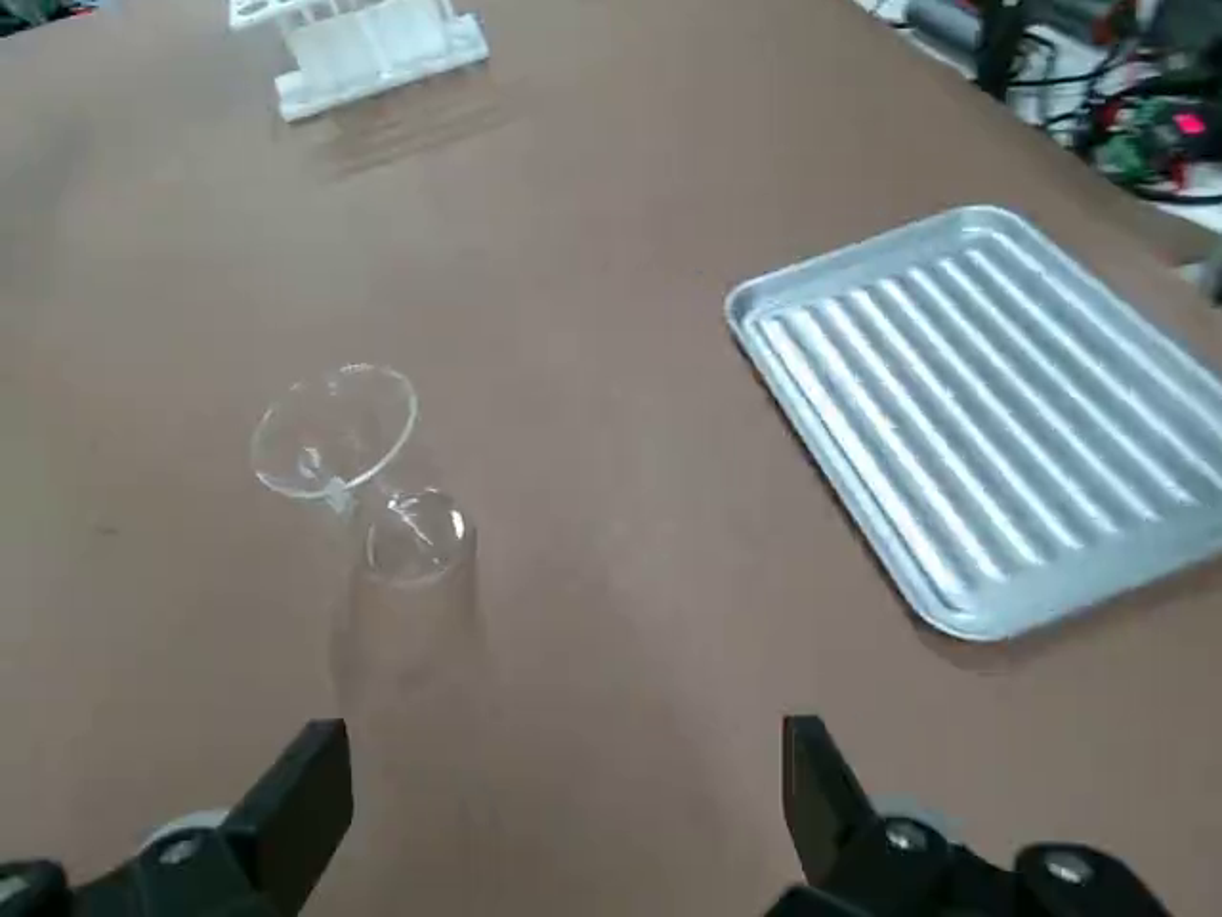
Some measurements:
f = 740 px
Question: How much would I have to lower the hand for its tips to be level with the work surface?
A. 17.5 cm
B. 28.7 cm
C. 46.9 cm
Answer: A

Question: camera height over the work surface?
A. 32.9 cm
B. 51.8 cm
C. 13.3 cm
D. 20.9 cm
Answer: A

